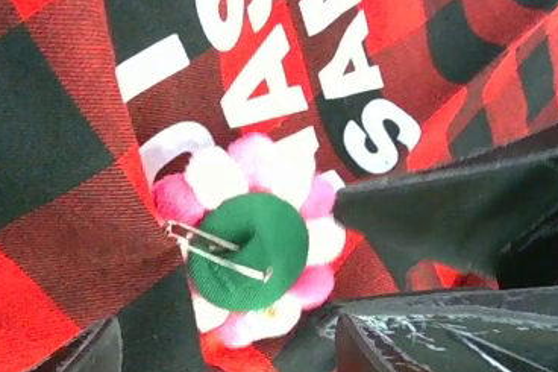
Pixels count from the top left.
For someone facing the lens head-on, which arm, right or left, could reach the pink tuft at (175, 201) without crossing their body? right
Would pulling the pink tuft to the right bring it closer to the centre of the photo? yes
